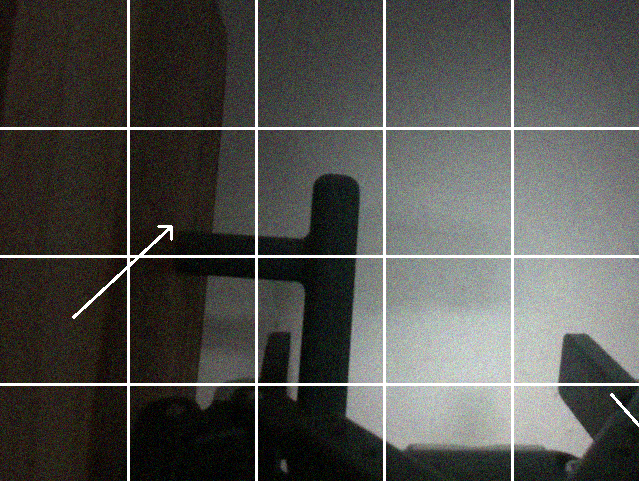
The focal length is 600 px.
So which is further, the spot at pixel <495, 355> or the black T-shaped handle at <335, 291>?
the spot at pixel <495, 355>
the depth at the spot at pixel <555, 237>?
26 cm
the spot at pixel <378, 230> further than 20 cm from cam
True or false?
true
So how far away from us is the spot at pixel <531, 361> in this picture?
25 cm
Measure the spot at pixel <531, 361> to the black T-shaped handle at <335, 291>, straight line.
13 cm
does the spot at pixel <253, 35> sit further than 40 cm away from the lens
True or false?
false
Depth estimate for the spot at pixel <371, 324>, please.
25 cm
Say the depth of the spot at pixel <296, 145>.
26 cm
